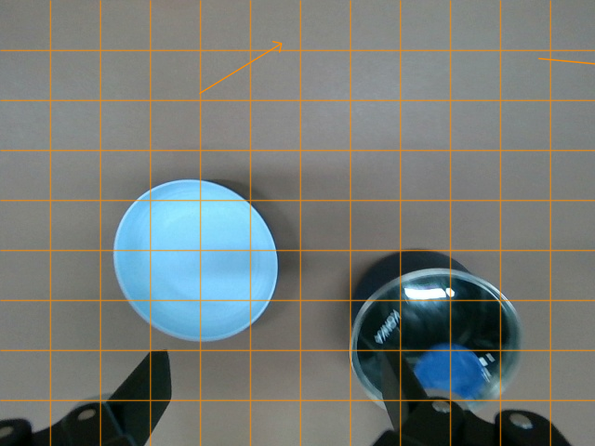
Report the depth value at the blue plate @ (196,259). about 448 mm
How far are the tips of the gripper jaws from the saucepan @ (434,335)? about 246 mm
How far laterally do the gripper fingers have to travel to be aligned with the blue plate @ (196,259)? 115 mm left
